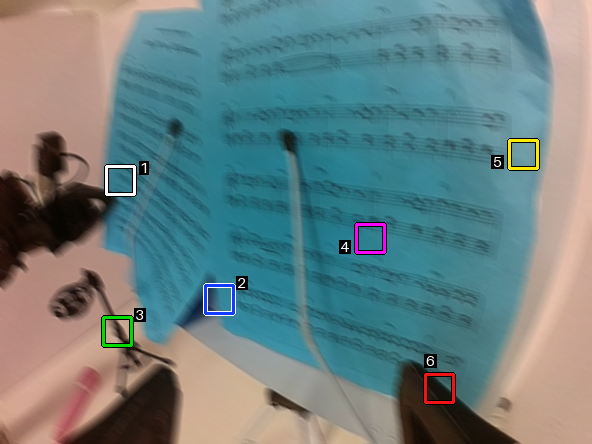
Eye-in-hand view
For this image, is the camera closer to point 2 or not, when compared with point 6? no
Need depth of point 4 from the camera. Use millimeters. ~160 mm
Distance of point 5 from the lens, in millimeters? ~105 mm
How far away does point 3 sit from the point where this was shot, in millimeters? ~661 mm
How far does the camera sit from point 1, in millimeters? ~328 mm
